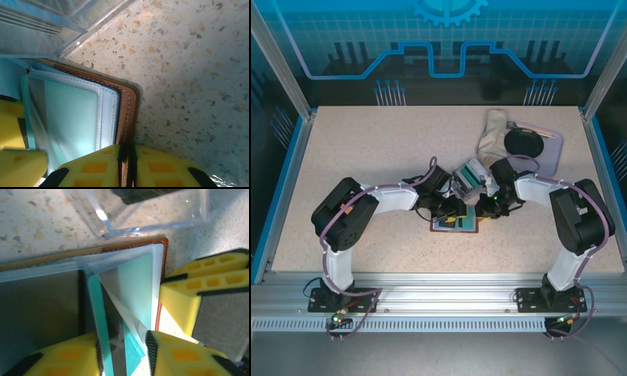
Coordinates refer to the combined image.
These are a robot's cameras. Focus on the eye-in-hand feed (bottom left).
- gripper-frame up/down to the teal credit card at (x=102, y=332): up: 1.1 cm
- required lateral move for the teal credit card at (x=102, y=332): left
